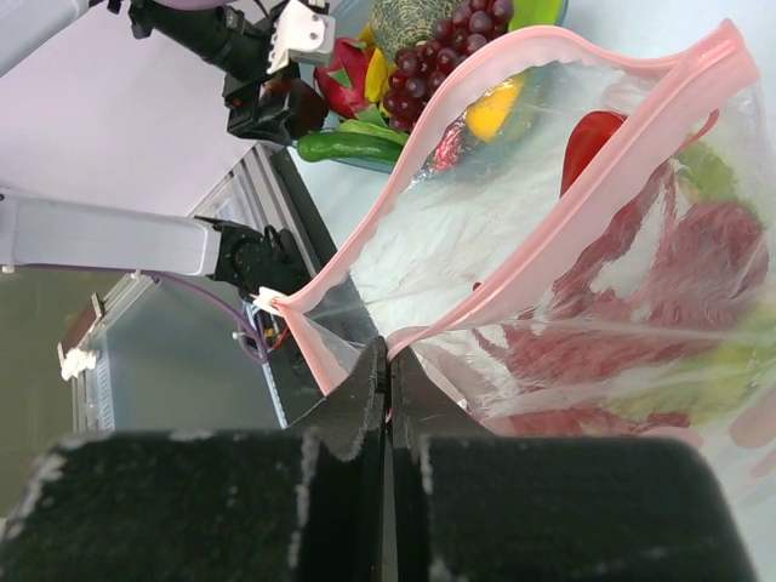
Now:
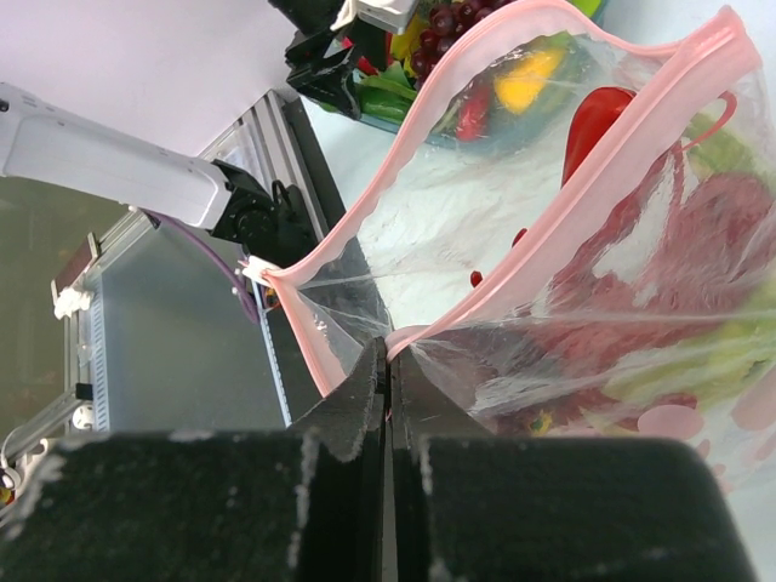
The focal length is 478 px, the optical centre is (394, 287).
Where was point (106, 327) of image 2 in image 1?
[112, 384]
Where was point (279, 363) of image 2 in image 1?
[282, 402]
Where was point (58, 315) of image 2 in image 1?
[66, 377]
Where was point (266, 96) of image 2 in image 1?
[254, 148]
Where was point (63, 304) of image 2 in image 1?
[70, 365]
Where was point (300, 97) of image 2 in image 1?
[284, 147]
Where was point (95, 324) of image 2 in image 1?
[101, 382]
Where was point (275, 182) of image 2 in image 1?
[268, 227]
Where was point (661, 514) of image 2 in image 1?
on the gripper
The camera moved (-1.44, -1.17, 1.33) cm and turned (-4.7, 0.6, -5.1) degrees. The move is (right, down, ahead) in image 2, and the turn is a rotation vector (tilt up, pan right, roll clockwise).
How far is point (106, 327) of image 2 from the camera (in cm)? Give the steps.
Same point in image 1: (112, 384)
Lens distortion: small
Corrected for the turn = (112, 384) rotated by (4.7, -0.6, 5.1) degrees = (103, 319)
Disparity in y = 319 - 327 = -8 px, too small to triangulate
Estimated depth ≈ 81.5 cm
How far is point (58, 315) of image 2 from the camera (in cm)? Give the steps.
Same point in image 1: (66, 377)
Lens distortion: small
Corrected for the turn = (66, 377) rotated by (4.7, -0.6, 5.1) degrees = (57, 308)
Disparity in y = 308 - 315 = -7 px, too small to triangulate
Estimated depth ≈ 88.3 cm
